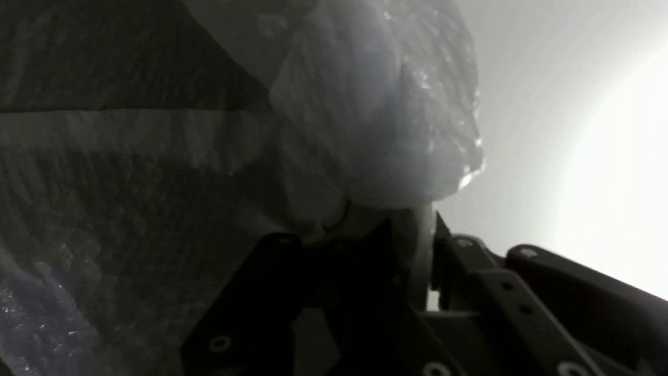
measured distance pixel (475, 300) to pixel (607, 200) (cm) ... 43
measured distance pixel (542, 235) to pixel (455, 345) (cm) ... 45
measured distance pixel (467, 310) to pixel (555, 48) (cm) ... 37
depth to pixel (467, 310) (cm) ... 11
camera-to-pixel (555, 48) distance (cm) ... 38
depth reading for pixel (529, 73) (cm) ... 39
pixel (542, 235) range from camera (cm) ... 46
